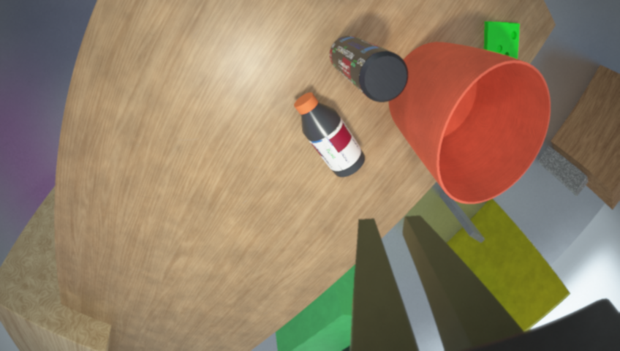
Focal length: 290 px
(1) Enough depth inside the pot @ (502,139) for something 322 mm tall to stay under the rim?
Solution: no
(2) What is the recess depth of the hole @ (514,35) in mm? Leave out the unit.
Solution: 7
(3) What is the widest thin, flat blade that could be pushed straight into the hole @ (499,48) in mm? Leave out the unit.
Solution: 14
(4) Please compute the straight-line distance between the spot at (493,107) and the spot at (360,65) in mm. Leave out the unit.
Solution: 287
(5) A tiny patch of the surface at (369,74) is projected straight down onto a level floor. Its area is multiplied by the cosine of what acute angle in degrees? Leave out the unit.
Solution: 1
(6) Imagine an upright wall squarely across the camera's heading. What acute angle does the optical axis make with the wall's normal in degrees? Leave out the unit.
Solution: 55
